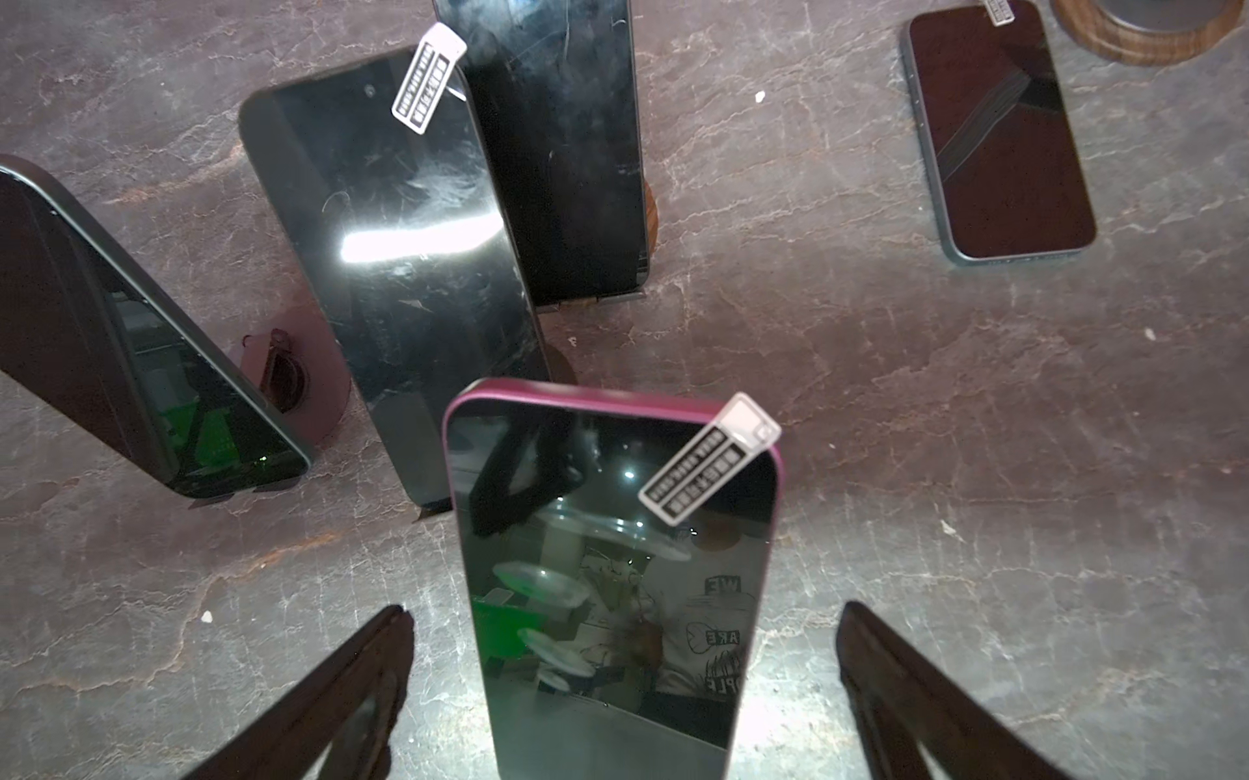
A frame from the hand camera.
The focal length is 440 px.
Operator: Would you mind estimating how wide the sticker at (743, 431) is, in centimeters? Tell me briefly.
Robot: In reality, the sticker at (743, 431) is 1.0 centimeters wide.
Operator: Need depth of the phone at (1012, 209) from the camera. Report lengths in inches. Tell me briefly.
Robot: Along the camera's viewing axis, the phone at (1012, 209) is 9.1 inches out.
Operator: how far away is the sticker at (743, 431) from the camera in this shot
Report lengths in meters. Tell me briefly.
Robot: The z-distance from the camera to the sticker at (743, 431) is 0.080 meters.
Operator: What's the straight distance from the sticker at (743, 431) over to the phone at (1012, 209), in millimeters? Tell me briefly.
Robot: A string stretched from the sticker at (743, 431) to the phone at (1012, 209) would measure 256 millimeters.
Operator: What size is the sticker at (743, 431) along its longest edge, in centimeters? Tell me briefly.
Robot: The estimate for the length of the sticker at (743, 431) is 3.0 centimeters.
